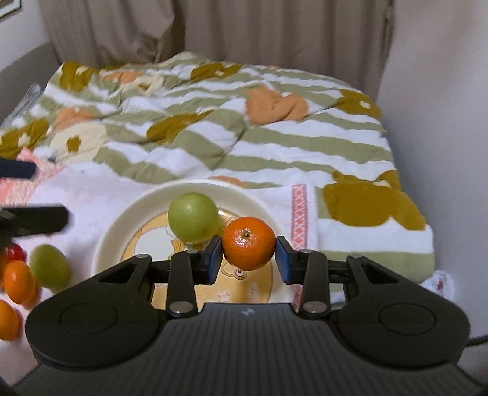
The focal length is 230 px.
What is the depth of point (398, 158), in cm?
80.2
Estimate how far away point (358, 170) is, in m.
0.564
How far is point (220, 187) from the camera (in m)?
0.254
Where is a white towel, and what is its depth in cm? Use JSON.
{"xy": [82, 194], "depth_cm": 28.6}
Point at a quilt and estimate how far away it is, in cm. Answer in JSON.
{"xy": [244, 134], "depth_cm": 68.1}
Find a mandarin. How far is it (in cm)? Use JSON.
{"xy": [248, 242], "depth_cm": 12.8}
